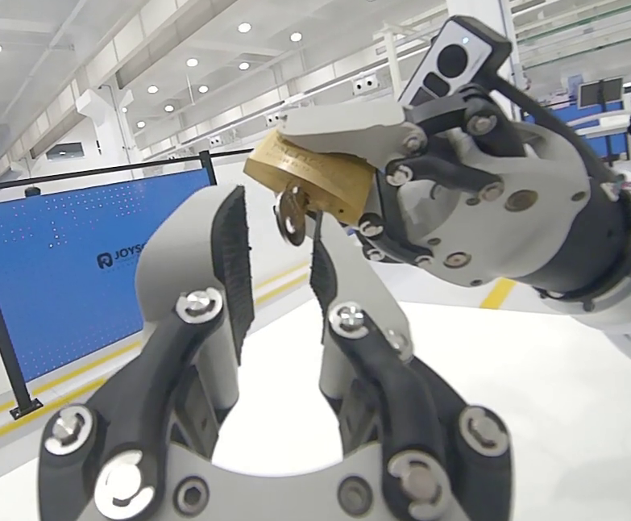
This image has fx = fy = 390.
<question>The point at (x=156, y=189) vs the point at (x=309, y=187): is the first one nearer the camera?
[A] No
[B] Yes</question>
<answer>A</answer>
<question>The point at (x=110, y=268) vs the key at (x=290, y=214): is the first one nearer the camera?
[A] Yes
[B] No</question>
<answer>B</answer>
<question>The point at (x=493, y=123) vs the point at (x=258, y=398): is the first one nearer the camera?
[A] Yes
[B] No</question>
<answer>A</answer>
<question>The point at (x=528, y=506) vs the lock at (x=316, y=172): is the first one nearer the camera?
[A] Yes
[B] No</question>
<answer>B</answer>
